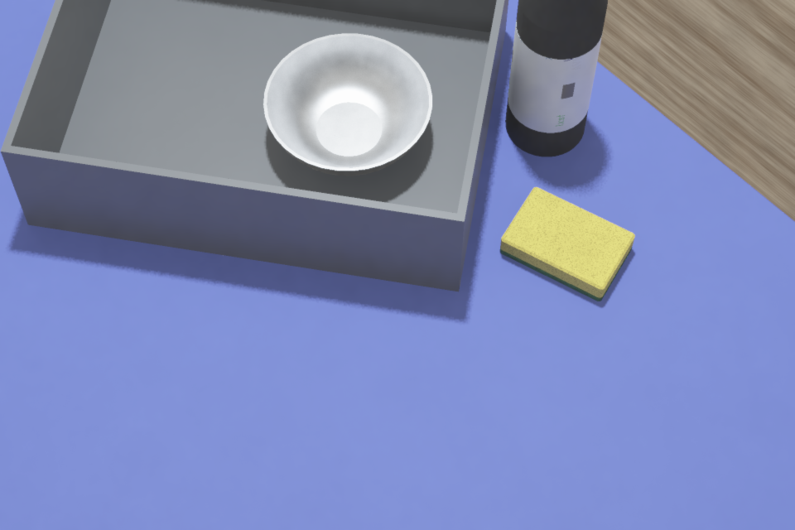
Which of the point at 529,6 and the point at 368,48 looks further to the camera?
the point at 368,48

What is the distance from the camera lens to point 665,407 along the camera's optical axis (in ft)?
4.503

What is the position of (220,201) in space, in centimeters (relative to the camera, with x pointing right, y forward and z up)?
(-15.2, 136.6, 5.4)

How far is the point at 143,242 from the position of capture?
1.452 m

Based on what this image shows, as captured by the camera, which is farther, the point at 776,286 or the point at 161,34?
the point at 161,34

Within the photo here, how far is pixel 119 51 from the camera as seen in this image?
1.558 m

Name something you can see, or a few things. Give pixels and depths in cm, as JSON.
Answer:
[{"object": "sponge", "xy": [566, 243], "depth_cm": 142.5}]

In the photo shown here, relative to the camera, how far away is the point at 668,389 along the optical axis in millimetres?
1381

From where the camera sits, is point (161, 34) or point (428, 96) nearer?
point (428, 96)

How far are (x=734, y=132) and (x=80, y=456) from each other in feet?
3.279

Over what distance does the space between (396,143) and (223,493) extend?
1.225 ft

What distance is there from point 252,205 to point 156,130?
19.8 cm

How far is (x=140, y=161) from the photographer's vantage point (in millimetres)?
1494

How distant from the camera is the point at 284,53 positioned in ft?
5.111

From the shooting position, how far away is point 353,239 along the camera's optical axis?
138.2cm

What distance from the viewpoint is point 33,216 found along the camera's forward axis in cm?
144.6

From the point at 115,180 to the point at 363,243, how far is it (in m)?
0.220

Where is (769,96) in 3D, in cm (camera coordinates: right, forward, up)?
(44.2, 189.0, 20.0)
